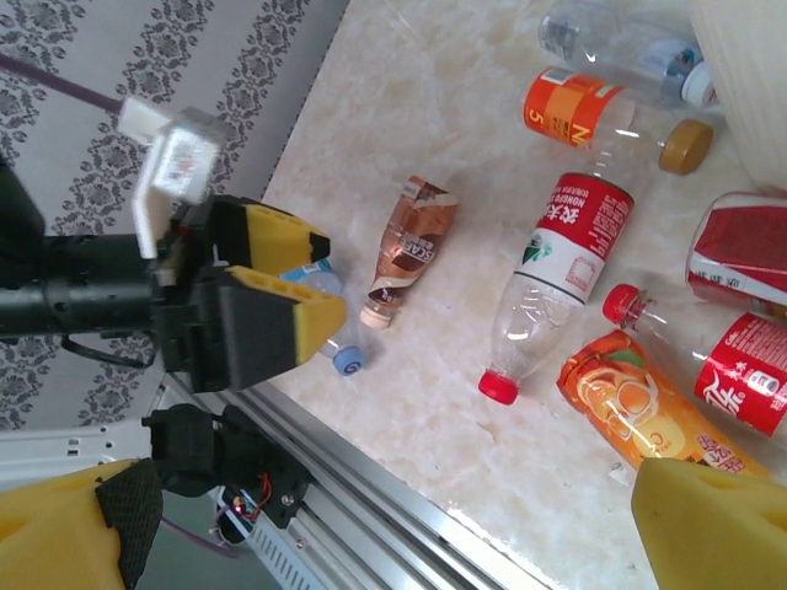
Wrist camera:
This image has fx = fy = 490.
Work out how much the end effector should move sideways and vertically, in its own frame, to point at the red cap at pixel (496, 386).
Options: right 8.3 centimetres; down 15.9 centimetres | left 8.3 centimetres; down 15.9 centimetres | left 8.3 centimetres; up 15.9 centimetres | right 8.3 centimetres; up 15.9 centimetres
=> right 8.3 centimetres; down 15.9 centimetres
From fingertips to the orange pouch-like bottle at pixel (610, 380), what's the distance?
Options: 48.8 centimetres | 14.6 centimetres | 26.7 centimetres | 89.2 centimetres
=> 26.7 centimetres
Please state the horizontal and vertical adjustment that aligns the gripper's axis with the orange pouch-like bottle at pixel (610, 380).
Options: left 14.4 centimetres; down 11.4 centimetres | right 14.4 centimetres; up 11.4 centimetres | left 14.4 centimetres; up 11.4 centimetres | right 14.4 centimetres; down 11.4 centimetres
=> right 14.4 centimetres; down 11.4 centimetres
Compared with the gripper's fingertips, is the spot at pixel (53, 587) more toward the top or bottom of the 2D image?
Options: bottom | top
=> bottom
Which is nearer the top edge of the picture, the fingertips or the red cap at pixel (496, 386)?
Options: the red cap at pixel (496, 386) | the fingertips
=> the red cap at pixel (496, 386)
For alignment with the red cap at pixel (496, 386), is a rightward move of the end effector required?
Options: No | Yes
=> Yes
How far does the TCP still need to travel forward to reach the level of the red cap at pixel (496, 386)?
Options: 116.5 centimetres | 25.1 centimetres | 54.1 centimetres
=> 25.1 centimetres
